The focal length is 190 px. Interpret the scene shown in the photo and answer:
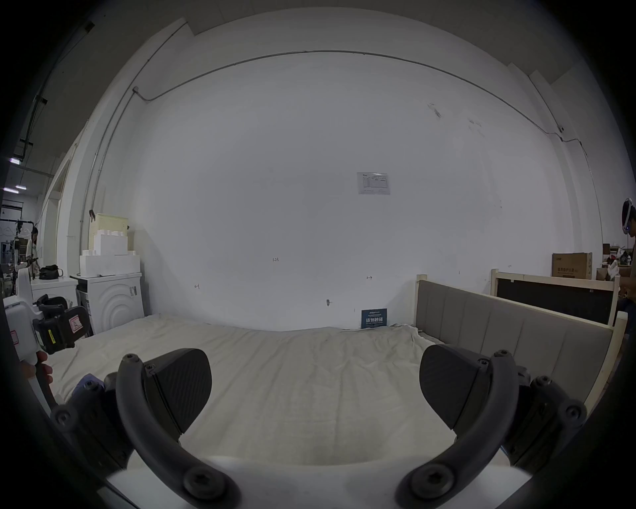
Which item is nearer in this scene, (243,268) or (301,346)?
(301,346)

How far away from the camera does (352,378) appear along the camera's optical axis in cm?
60.3

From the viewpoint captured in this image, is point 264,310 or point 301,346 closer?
point 301,346

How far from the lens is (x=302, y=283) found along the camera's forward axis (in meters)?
1.20

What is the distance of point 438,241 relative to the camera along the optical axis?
117.1 cm

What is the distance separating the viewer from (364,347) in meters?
0.86

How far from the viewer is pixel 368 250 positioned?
1.19 m

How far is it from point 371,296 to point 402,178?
85.1 centimetres

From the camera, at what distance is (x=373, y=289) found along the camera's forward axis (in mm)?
1184

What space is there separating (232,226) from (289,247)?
439 mm

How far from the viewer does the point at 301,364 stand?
723 mm

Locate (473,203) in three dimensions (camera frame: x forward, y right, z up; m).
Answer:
(1.153, 1.266, 0.415)

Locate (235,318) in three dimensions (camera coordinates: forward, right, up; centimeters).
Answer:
(120.1, -58.4, -44.9)

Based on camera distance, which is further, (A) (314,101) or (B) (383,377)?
(A) (314,101)

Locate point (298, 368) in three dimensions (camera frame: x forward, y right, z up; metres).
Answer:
(0.692, -0.081, -0.474)

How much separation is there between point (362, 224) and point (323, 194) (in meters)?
0.32

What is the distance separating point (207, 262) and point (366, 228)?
3.745 feet

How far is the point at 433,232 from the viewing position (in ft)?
3.85

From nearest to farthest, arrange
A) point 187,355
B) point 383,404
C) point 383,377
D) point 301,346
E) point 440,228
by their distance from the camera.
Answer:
1. point 187,355
2. point 383,404
3. point 383,377
4. point 301,346
5. point 440,228

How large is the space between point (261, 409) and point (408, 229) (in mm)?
1267

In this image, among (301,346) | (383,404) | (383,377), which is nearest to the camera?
(383,404)

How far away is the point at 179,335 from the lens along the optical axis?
2.819ft

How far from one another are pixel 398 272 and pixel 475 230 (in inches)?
30.83
